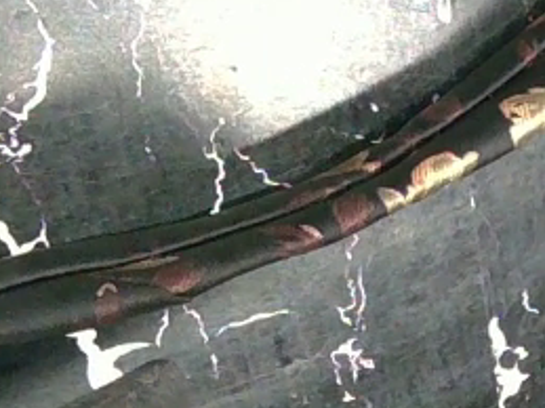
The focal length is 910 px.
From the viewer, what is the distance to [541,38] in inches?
7.80

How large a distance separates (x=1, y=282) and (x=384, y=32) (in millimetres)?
91

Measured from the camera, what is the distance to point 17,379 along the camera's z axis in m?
0.189

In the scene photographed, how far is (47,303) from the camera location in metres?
0.183

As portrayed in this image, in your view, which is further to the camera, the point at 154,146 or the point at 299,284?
the point at 299,284

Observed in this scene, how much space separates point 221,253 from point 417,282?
5.6 cm

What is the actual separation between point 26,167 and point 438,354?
109mm

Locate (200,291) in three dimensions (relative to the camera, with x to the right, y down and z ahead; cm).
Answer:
(-1.3, 1.8, 18.9)

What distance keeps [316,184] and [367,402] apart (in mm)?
62

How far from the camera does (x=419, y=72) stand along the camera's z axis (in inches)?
8.06

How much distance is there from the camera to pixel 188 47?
184 mm

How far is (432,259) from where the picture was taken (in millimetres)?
220

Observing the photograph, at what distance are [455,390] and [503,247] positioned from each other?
41mm

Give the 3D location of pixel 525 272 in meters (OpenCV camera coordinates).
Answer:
(0.067, 0.018, 0.233)

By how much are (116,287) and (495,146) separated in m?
0.079

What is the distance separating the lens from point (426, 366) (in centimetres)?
22.9

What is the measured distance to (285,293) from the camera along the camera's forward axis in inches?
8.14

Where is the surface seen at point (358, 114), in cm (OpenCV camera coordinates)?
(2.0, -1.9, 20.2)

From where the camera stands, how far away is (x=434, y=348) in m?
0.229
